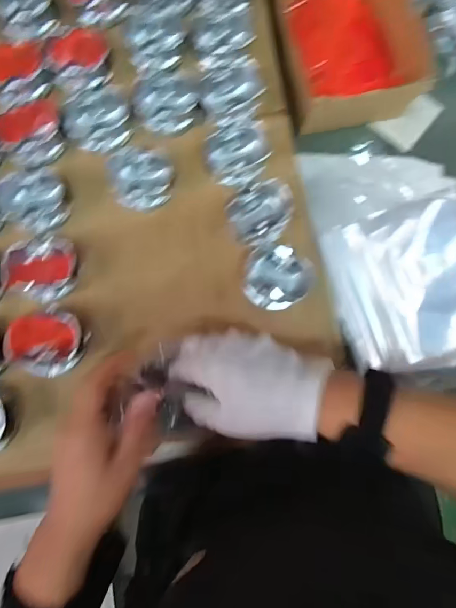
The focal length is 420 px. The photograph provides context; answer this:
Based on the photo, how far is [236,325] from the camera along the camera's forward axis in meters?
0.49

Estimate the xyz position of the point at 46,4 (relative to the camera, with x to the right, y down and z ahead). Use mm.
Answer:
(-209, -343, 455)

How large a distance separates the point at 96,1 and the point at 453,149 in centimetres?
54.0

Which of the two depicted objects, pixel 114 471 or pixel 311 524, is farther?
pixel 311 524

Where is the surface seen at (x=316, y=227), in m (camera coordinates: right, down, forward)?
(0.112, -0.098, 0.533)

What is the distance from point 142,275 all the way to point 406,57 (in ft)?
1.48

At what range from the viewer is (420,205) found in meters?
0.56

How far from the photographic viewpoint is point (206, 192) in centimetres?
47.9

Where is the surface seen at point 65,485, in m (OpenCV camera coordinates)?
(-0.123, 0.136, 0.329)

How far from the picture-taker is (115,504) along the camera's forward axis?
1.123 ft

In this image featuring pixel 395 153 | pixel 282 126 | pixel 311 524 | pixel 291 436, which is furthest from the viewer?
pixel 395 153

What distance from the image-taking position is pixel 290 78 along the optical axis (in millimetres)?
514

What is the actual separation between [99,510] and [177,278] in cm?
23.9

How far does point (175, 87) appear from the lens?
464 mm

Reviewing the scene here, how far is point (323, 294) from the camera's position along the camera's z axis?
52.8 cm

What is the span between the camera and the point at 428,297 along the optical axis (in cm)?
53.4

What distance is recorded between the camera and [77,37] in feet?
1.50

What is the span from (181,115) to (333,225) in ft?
0.76

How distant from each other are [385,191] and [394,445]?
1.173ft

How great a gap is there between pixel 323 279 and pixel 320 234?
58 mm

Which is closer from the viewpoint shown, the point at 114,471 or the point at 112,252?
the point at 114,471

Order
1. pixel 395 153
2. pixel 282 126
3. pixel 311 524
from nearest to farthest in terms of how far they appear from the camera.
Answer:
pixel 311 524
pixel 282 126
pixel 395 153

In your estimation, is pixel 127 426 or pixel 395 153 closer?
pixel 127 426
